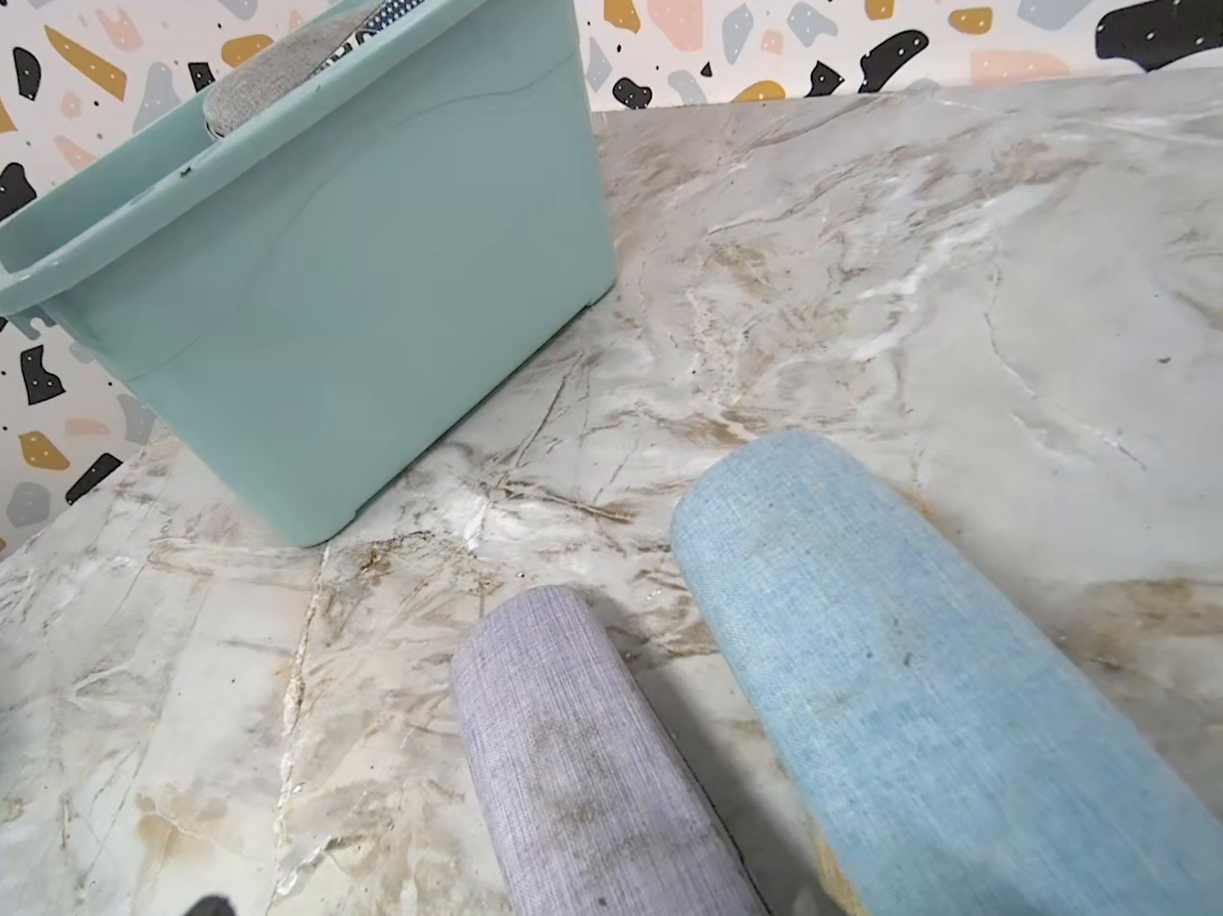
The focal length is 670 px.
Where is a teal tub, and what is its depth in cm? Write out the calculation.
Position in the image: (318, 275)
Opposite edges: (269, 108), (466, 410)
Span in pixels = sqrt((466 - 269)^2 + (410 - 108)^2) = 361 px
Physical span: about 16.5 cm
Depth = focal length * physical span / span in pixels = 670 * 16.5 / 361 = 30.6 cm
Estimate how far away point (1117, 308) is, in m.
0.269
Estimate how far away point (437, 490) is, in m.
0.366
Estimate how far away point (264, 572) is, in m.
0.380
